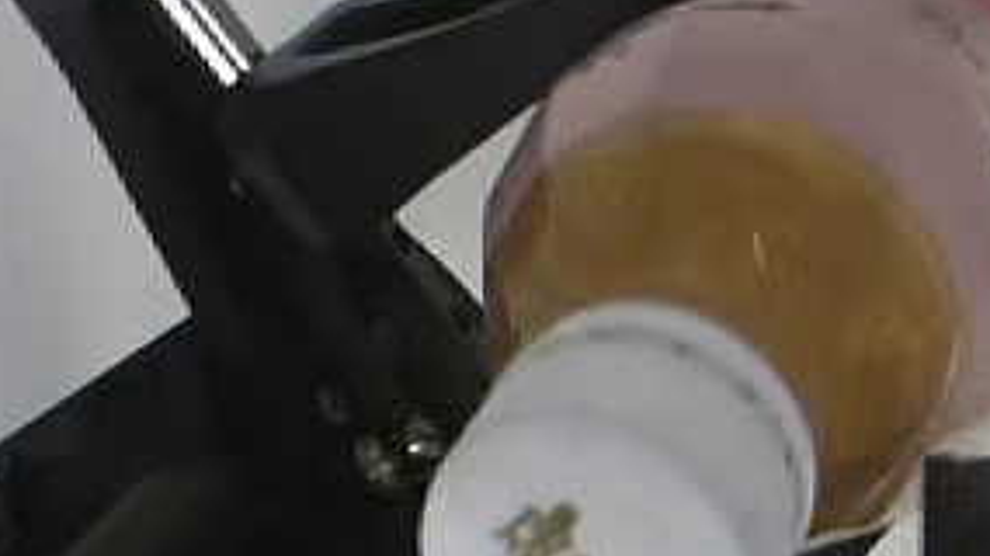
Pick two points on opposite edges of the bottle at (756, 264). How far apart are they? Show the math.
Actual size ~ 4.8 cm
Edge pixels: (564, 82), (945, 442)
Size in pixels = sqrt((945 - 564)**2 + (442 - 82)**2) = 524 px
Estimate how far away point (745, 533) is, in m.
0.107
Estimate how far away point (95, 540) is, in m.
0.105
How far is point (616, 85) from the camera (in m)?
0.153
